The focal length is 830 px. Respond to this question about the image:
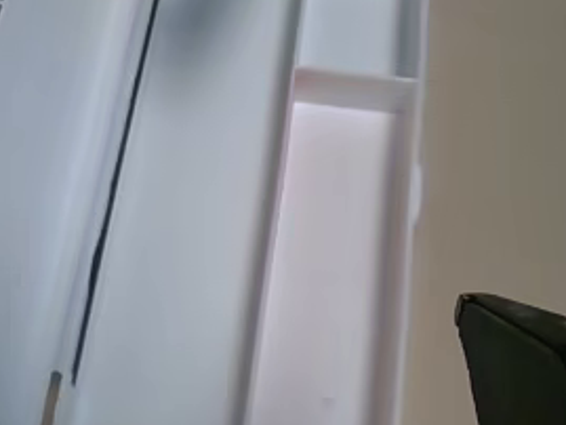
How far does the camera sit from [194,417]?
21.2cm

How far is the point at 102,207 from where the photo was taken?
0.232 m

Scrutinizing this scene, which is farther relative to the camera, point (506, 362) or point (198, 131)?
point (198, 131)

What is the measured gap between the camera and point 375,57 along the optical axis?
28.0cm

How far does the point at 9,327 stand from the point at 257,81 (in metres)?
0.115

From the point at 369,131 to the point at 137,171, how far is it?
0.072 metres

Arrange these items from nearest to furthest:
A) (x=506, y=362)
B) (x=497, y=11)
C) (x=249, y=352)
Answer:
(x=506, y=362) < (x=249, y=352) < (x=497, y=11)

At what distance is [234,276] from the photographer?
0.234 meters

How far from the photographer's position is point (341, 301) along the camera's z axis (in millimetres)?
235

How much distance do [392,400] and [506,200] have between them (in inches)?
2.97

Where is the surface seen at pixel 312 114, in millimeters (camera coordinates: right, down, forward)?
(8, -30, 267)

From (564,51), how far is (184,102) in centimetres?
12.7

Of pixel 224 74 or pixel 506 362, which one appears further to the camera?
pixel 224 74

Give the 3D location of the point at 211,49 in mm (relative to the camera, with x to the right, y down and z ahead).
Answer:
(-23, -52, 272)

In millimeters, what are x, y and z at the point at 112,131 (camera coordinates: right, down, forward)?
(-50, -24, 245)

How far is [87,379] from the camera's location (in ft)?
0.697

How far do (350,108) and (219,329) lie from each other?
0.282ft

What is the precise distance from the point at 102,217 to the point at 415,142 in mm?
97

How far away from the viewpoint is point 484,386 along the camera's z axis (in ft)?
0.381

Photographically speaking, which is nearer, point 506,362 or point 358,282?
point 506,362

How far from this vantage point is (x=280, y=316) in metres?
0.230

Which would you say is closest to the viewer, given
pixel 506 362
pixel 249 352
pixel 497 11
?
pixel 506 362

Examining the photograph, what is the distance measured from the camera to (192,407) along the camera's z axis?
214 millimetres
